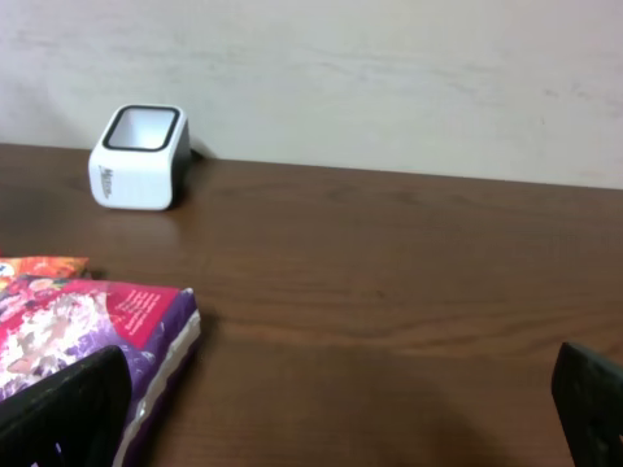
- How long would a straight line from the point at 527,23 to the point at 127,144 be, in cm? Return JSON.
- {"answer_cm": 48.4}
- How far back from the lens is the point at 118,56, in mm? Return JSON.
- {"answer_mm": 546}
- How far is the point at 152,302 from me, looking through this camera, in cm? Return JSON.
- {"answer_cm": 26.9}
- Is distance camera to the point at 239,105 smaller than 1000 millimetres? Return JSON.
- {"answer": true}
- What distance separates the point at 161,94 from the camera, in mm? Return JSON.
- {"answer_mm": 567}
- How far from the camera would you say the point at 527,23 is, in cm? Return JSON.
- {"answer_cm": 48.4}
